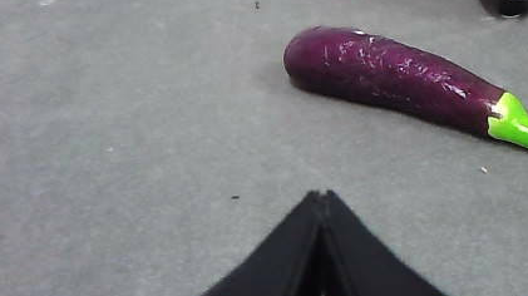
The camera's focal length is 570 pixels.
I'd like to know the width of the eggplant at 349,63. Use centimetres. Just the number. 3.7
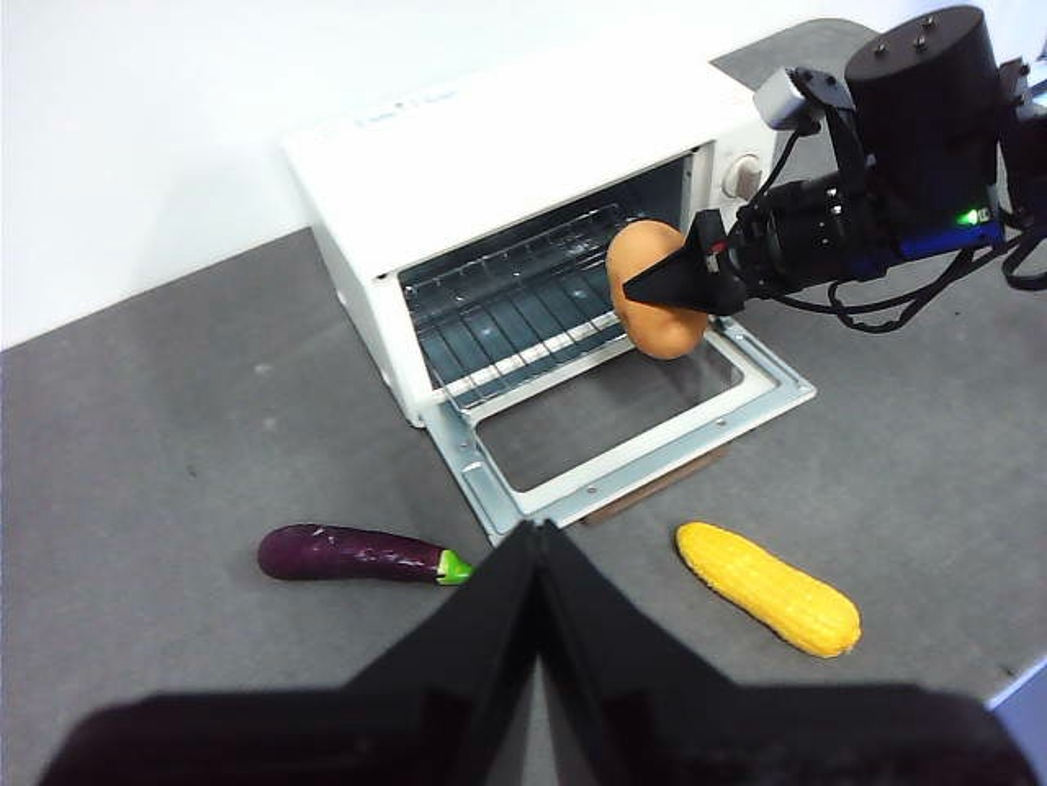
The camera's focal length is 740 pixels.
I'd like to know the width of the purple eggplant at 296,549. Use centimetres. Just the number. 3.4
